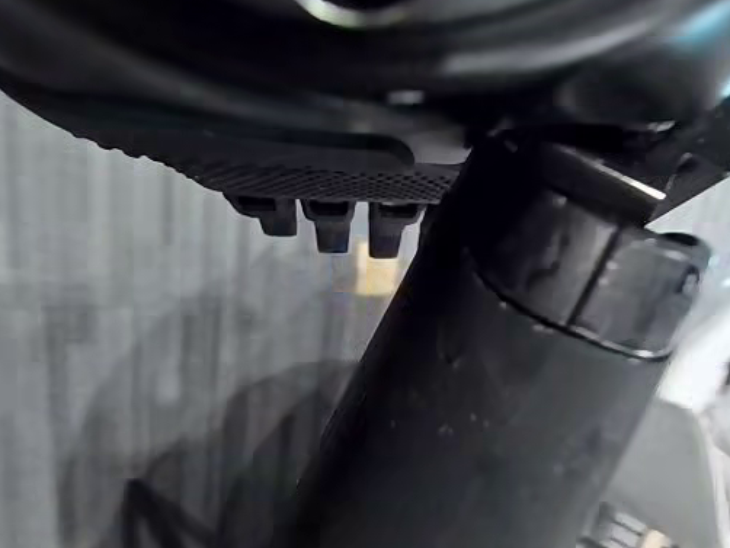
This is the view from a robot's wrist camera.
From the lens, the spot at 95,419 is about 66 cm away.
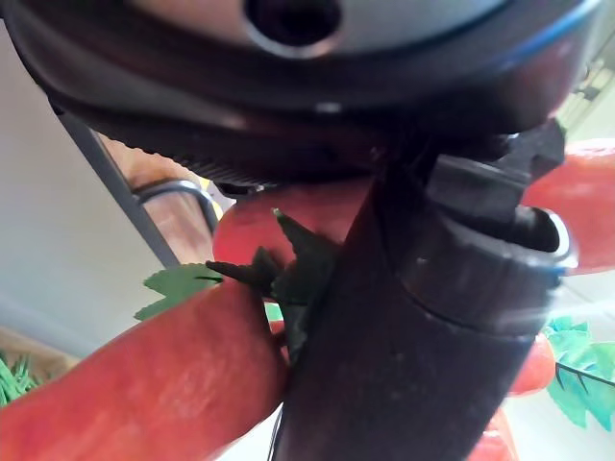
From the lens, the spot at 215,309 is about 6 cm away.
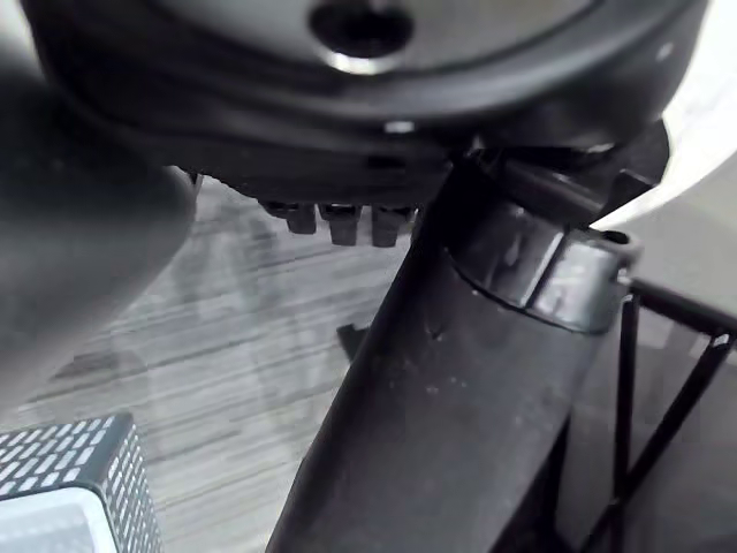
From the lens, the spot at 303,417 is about 84 cm away.
